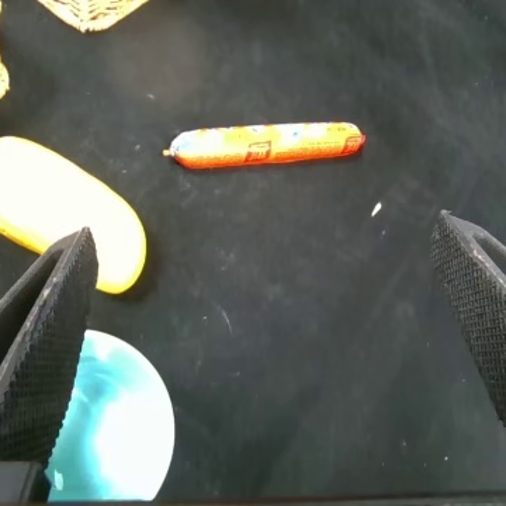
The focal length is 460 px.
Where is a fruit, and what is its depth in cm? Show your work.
Position in the image: (61, 211)
Endpoints: (37, 252), (83, 170)
Size in pixels = √((83 - 37)² + (252 - 170)²) = 94 px
Physical size ≈ 5.6 cm
Depth = focal length × physical size / size in pixels = 460 × 5.6 / 94 = 27.4 cm
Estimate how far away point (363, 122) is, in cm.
41.6
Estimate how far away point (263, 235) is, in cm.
33.8
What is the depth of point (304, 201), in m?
0.36
